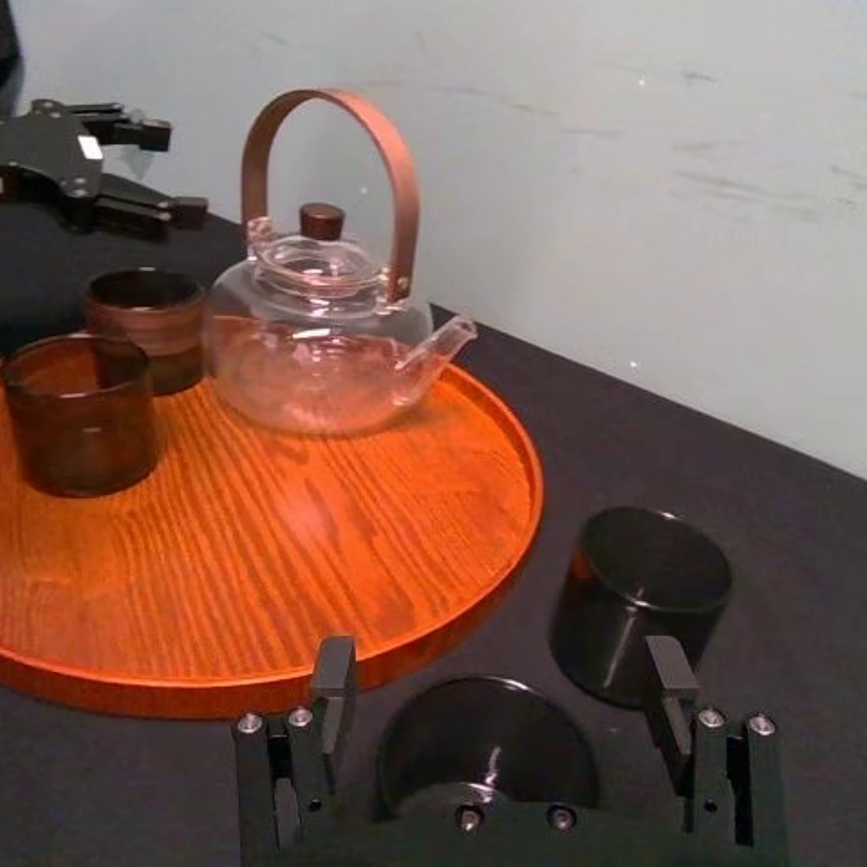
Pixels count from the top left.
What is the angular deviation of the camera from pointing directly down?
59 deg
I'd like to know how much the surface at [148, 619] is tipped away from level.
1 deg
